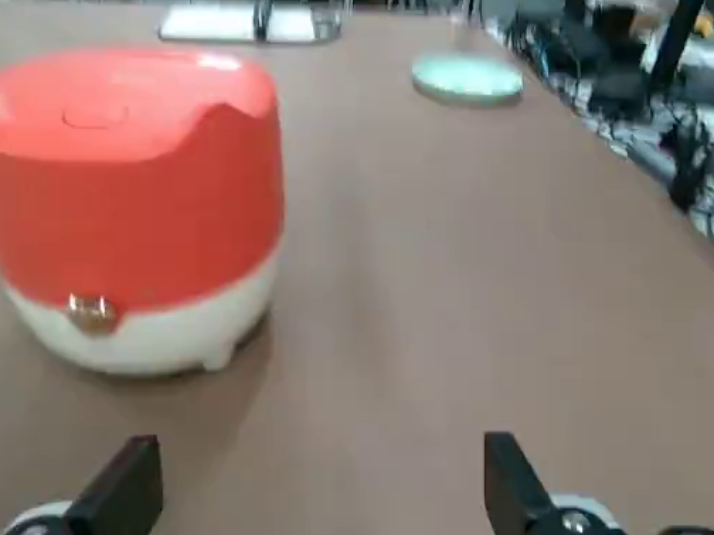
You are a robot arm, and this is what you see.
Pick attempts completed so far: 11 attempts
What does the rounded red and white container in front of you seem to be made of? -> Plastic, by the look of it
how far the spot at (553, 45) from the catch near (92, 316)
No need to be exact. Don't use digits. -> nine hundred thirteen millimetres
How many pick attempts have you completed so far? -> I have completed 11 pick attempts so far.
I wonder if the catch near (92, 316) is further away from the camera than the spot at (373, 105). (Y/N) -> N
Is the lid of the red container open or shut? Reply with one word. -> Shut
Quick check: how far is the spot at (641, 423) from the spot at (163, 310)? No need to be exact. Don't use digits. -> three hundred nine millimetres
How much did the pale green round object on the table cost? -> Can't tell from the photo
